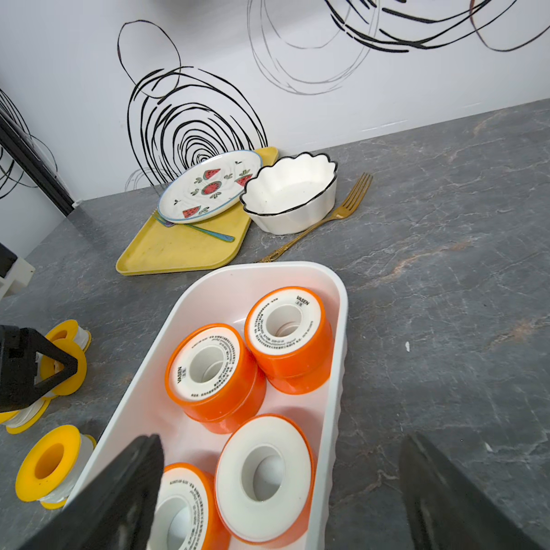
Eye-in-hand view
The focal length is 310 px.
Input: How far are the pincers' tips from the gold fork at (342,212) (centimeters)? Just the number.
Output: 34.8
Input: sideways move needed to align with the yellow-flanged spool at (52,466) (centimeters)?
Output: 21.1 left
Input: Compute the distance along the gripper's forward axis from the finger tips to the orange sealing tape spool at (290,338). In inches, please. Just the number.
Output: 5.1
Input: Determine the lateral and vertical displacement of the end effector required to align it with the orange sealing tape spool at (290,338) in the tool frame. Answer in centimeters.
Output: 0.6 right and 6.0 down
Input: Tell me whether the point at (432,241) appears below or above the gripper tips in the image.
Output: Above.
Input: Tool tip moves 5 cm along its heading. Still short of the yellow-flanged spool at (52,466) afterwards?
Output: Yes.
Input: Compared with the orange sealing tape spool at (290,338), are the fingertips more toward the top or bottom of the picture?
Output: Bottom.
